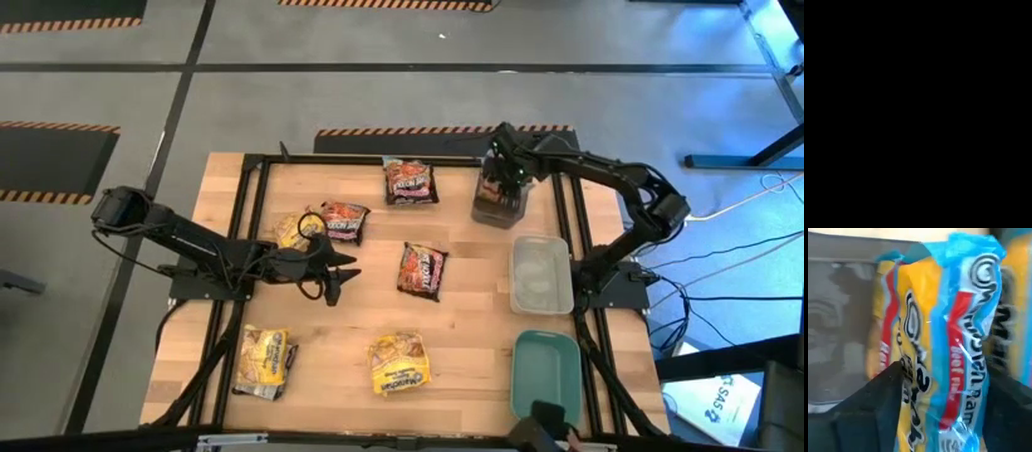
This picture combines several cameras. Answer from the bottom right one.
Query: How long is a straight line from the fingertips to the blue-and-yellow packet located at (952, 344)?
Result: 4.2cm
